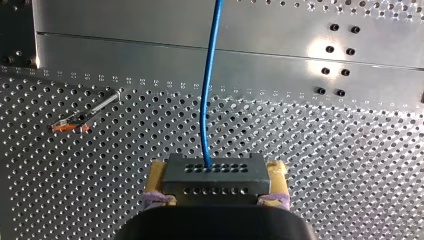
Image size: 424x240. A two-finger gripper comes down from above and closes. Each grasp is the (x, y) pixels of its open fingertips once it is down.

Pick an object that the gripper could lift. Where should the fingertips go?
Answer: [[75, 107], [77, 132]]

